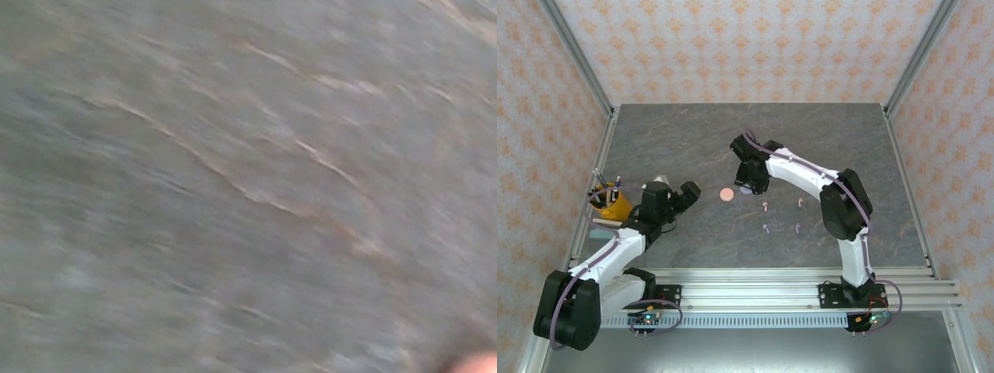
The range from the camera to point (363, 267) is 0.207 meters.
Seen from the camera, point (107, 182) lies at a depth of 0.167 meters.
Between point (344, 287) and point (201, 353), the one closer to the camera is point (201, 353).
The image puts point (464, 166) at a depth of 0.244 meters.
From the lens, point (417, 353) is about 0.213 meters away.
